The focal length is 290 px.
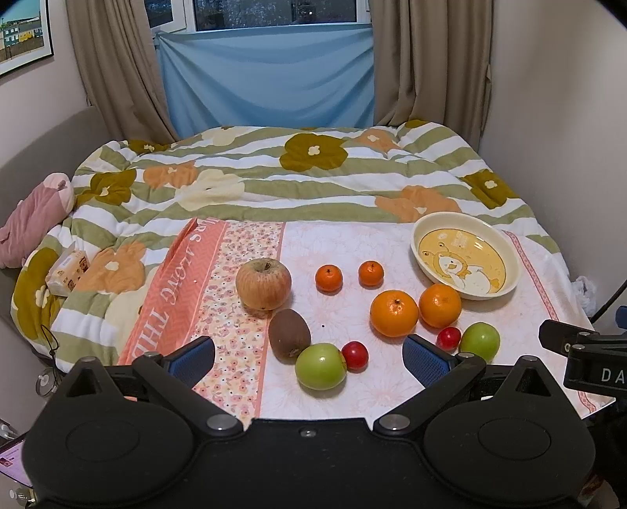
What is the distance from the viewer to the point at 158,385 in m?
0.075

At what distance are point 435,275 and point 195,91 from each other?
1568mm

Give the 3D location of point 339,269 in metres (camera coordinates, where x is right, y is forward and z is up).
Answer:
(0.043, 0.411, 0.004)

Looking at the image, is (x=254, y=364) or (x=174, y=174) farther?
(x=174, y=174)

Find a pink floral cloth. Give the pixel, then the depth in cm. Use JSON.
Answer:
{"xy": [353, 243], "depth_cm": 47.9}

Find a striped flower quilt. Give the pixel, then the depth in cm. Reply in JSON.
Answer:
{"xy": [294, 176], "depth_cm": 96.3}

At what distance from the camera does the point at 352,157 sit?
0.963 metres

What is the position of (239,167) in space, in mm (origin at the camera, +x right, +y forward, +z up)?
(-259, 1026, 391)

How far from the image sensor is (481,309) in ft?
1.229

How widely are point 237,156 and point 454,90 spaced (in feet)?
3.684

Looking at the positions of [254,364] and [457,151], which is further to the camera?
[457,151]

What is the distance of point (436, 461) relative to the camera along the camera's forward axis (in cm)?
4.5

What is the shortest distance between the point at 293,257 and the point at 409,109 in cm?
112.8

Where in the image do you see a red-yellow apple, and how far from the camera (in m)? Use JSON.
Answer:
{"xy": [263, 284], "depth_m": 0.350}

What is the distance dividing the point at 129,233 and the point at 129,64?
95.1 cm

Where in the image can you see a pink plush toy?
(31,219)

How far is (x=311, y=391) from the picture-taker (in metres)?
0.311

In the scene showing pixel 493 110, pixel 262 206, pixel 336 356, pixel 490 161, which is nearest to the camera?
pixel 336 356

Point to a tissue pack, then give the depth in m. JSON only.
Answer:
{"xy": [67, 268], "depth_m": 0.610}

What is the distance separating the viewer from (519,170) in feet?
3.407

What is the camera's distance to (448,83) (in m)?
1.111

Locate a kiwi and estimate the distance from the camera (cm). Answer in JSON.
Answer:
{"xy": [289, 334], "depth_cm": 32.9}

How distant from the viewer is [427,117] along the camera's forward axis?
46.67 inches
